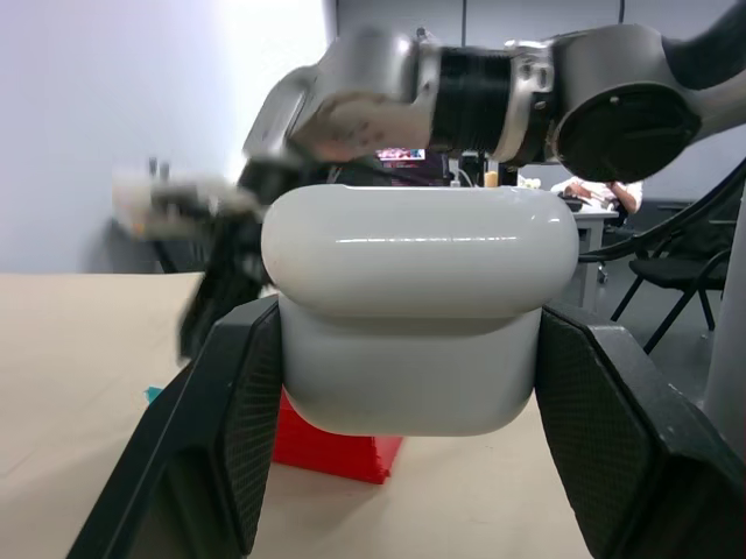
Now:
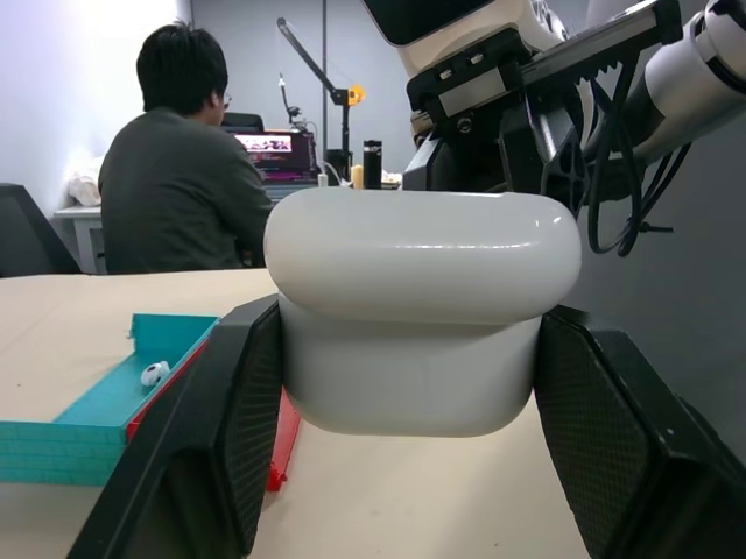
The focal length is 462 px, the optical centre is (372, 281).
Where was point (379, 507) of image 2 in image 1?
[478, 516]
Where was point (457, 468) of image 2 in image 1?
hidden
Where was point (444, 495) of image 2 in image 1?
[549, 516]
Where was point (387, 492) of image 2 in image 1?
[488, 502]
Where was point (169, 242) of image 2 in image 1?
hidden
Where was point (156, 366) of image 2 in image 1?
hidden
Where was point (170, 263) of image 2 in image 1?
hidden
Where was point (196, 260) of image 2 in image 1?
hidden
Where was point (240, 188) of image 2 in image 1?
hidden
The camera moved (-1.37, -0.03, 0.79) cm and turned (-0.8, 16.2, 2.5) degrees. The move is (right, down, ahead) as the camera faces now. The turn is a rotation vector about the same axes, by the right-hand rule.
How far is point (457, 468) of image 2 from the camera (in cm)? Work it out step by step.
Same point in image 1: hidden, so can't triangulate
Depth by eye ≈ 30.5 cm
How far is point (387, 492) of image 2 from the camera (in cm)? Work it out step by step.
Same point in image 1: (488, 502)
Lens distortion: small
Without the rotation = (488, 502) rotated by (0.8, -16.2, -2.5) degrees = (364, 485)
Disparity in x = 364 - 387 = -23 px
Pixels from centre = 364 - 372 = -8 px
Depth = (focal length · move right - pixels from centre · move ahead) / disparity = (462 · (-1.37) - (-8) · 0.79) / (-23) = (-632.94 - (-6.32)) / (-23) = -626.62 / (-23) = 27.2 cm
